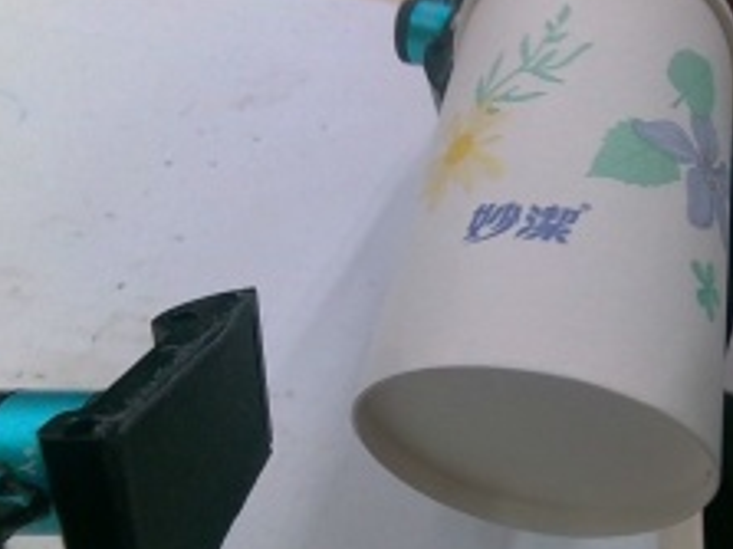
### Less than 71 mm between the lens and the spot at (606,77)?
no

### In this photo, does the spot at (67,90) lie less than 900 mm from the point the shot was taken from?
yes

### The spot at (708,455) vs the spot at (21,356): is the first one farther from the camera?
no

